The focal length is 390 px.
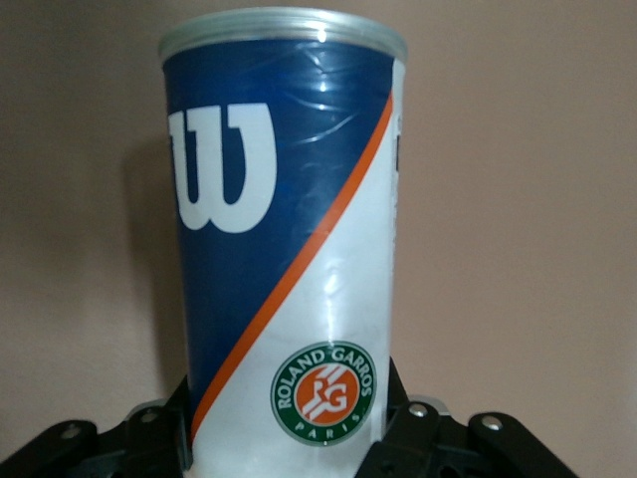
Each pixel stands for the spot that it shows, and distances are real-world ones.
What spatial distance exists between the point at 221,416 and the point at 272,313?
3.3 cm

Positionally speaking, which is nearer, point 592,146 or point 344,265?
point 344,265

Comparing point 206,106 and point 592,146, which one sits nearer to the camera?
point 206,106

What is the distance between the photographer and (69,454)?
95 millimetres

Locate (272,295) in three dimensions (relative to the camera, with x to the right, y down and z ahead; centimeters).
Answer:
(-1.2, 1.3, 9.3)

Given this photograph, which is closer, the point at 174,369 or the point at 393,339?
the point at 174,369

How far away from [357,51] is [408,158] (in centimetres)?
15.2

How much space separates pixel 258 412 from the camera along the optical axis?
98 mm

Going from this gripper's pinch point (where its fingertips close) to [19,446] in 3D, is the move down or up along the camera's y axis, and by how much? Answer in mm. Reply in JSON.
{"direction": "down", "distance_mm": 33}

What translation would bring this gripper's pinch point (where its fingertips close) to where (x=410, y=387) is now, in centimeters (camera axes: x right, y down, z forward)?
(7.2, 4.0, 9.6)

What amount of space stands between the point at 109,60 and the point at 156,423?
0.15m

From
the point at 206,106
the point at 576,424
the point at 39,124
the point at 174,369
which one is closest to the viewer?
the point at 206,106

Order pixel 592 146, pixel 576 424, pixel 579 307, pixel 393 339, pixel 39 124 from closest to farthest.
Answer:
pixel 39 124 → pixel 393 339 → pixel 592 146 → pixel 579 307 → pixel 576 424

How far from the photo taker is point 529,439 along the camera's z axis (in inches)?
3.98

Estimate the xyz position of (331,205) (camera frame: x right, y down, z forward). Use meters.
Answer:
(0.003, -0.008, 0.092)

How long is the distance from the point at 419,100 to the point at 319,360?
0.610 ft

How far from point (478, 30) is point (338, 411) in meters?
0.25

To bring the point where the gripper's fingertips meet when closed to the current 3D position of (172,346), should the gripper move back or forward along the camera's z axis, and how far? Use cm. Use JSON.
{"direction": "forward", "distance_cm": 3.0}

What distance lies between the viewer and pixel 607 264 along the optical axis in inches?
12.99

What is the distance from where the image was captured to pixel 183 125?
9.4 centimetres

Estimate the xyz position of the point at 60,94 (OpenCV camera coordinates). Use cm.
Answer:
(-11.2, -6.3, 16.4)

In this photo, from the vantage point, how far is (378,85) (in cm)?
9.4

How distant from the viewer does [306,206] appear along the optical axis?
9.0 cm

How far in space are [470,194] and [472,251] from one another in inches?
1.54

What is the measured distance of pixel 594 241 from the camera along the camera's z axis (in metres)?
0.32

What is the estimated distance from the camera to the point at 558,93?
278 mm

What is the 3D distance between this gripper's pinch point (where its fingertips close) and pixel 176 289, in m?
0.08
